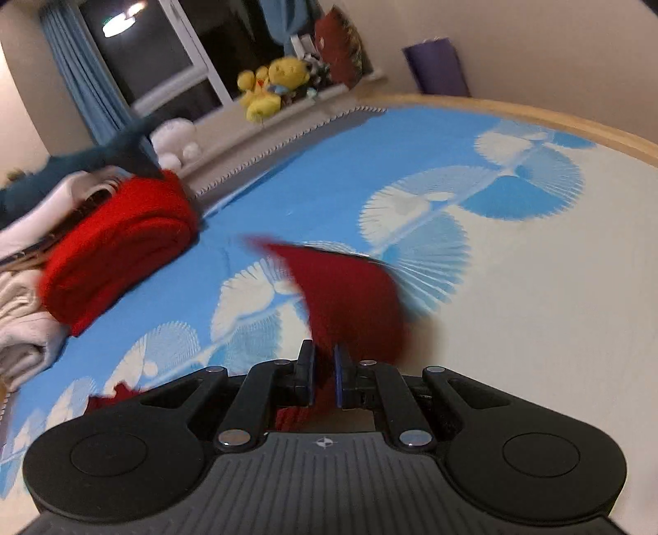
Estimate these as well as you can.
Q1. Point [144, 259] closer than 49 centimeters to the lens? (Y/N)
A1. N

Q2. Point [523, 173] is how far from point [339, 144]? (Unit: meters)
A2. That's roughly 0.640 meters.

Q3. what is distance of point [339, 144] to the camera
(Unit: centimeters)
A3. Maybe 96.0 centimeters.

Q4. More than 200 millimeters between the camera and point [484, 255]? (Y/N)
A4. Y

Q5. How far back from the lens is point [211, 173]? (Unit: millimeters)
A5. 1241 millimeters, roughly.

